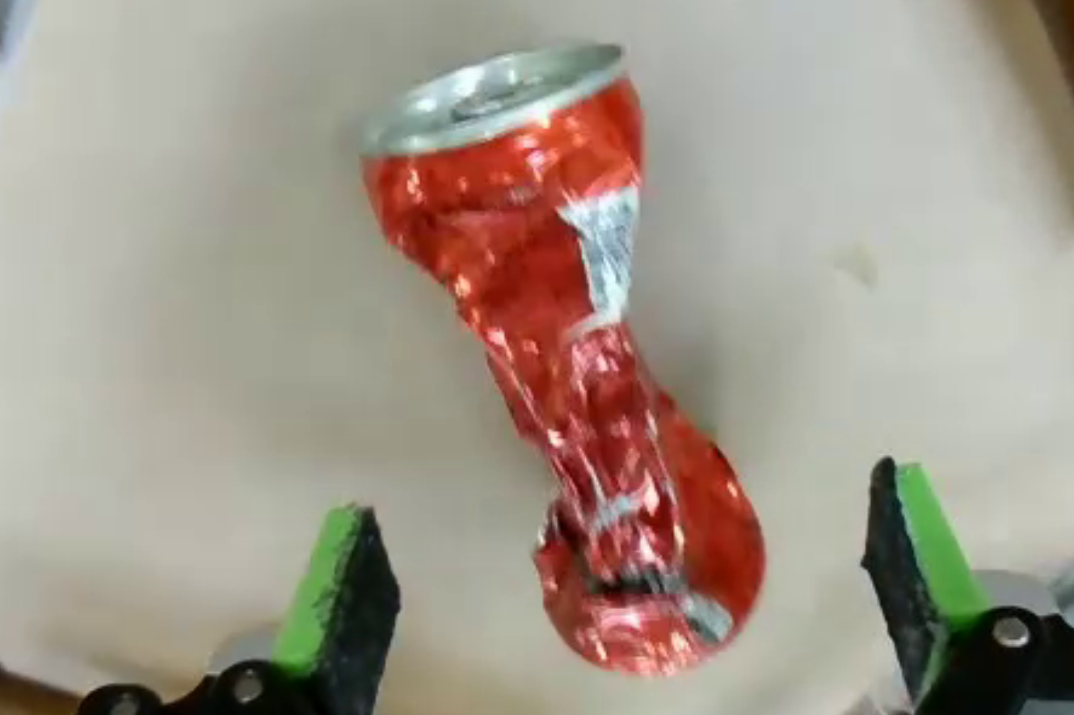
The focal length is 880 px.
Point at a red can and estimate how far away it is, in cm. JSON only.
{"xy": [558, 350], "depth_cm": 14.9}
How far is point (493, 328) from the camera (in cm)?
14.8
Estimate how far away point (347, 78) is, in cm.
17.4
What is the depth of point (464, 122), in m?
0.132
